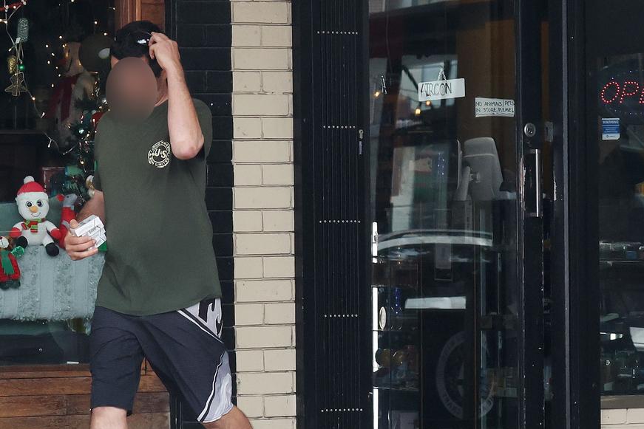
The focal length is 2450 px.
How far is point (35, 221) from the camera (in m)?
10.656
